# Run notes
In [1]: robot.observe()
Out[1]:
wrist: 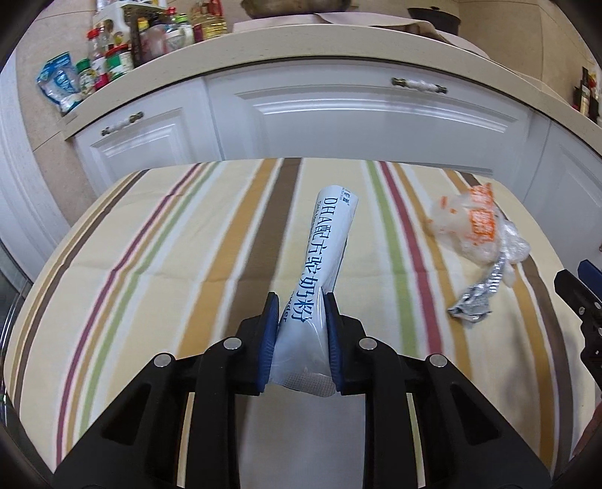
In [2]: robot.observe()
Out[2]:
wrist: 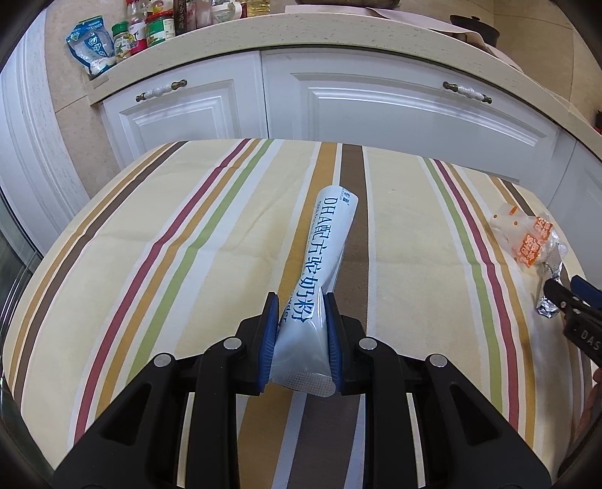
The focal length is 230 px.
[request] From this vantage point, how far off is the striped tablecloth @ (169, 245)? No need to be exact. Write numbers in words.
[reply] one hundred ninety-seven millimetres
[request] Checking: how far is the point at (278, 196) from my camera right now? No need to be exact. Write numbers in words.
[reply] two hundred forty-three millimetres
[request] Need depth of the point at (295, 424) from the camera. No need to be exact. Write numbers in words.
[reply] one hundred two millimetres
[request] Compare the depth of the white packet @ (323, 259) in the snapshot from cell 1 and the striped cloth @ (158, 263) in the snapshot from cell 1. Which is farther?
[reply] the striped cloth
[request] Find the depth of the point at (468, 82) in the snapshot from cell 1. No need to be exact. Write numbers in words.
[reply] three hundred five millimetres
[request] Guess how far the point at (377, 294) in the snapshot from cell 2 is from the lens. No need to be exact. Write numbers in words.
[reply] one hundred fifty-nine millimetres
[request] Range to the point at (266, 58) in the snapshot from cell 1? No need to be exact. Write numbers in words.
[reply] two hundred ninety-six millimetres
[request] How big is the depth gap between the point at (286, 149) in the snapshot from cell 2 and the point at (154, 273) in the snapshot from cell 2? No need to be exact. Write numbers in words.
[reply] one hundred fifty millimetres
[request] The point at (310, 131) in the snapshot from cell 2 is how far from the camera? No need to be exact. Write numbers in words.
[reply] four hundred twenty-five millimetres
